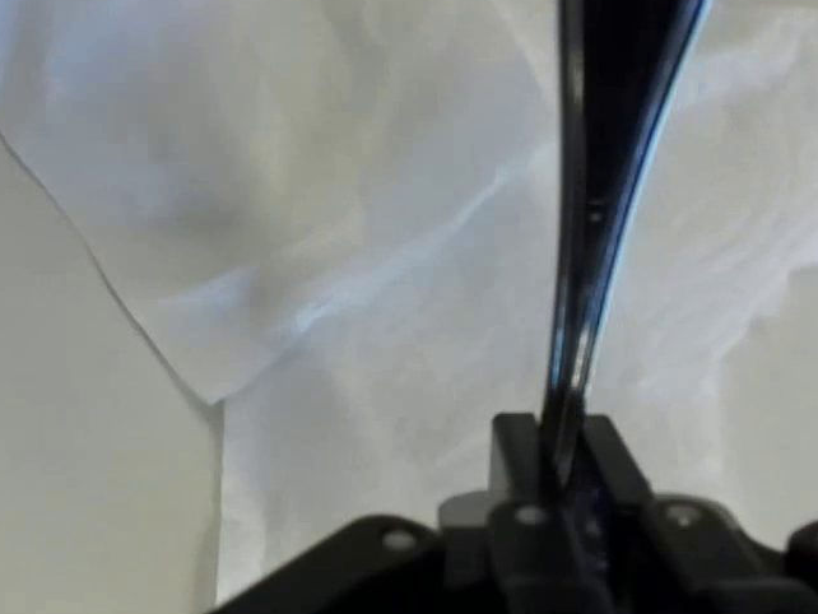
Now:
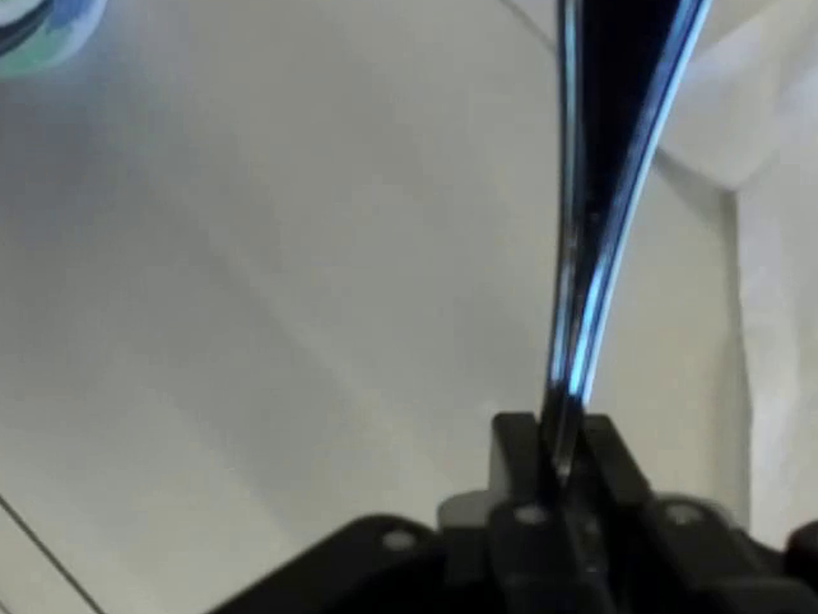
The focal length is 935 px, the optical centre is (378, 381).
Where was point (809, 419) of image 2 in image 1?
hidden
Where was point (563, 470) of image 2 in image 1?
on the gripper
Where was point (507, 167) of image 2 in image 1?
[38, 339]
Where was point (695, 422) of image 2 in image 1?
[178, 588]
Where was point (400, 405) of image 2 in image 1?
out of view
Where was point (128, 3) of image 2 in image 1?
out of view
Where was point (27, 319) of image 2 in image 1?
out of view
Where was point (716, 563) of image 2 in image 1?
on the gripper
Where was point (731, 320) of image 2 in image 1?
[215, 507]
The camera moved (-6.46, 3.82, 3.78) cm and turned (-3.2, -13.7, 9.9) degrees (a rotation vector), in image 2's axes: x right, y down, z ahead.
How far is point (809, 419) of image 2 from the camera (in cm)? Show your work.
Same point in image 1: hidden, so can't triangulate
Depth by eye ≈ 23.3 cm
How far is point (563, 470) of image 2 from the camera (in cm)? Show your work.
Same point in image 1: it moves with the camera, so can't triangulate
Depth by eye ≈ 15.5 cm
